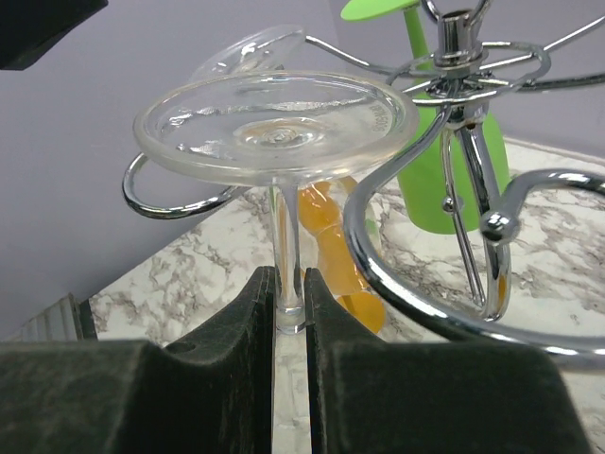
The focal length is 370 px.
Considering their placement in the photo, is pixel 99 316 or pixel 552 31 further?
pixel 99 316

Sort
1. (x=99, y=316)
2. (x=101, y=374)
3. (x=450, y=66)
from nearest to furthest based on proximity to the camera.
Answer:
(x=101, y=374) → (x=450, y=66) → (x=99, y=316)

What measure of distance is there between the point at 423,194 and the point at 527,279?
0.821ft

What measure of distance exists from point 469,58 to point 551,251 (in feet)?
1.309

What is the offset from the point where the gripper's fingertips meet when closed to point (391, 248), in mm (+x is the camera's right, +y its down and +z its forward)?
(127, 7, 372)

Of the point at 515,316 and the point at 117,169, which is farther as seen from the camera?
the point at 117,169

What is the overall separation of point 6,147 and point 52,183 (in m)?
0.080

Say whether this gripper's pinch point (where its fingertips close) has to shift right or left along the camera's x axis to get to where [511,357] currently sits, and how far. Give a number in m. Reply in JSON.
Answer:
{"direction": "right", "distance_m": 0.024}

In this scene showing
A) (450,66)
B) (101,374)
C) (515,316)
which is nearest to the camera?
(101,374)

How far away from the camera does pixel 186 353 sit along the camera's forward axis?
0.224 ft

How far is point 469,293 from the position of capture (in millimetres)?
429

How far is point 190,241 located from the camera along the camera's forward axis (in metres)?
0.698

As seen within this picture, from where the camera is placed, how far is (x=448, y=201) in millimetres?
224

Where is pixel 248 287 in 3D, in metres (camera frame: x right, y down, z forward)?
(-0.019, 0.019, 0.120)

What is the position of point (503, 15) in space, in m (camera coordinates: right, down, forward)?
(0.275, -0.297, 0.508)

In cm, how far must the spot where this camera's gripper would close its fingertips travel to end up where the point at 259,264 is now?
44.3

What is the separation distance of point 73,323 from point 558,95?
84.4 cm

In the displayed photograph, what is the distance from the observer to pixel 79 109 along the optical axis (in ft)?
1.916

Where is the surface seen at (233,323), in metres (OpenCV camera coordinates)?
(-0.017, 0.023, 0.089)

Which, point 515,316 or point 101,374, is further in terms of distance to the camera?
point 515,316

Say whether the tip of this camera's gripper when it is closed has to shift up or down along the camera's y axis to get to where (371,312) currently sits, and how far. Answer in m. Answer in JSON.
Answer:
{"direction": "down", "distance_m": 0.081}

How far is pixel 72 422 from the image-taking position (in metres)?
0.029

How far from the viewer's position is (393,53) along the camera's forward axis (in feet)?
2.333

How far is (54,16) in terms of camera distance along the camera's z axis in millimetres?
198

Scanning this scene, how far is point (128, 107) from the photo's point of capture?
24.53 inches

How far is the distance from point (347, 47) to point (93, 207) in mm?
610

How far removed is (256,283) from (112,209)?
0.650 meters
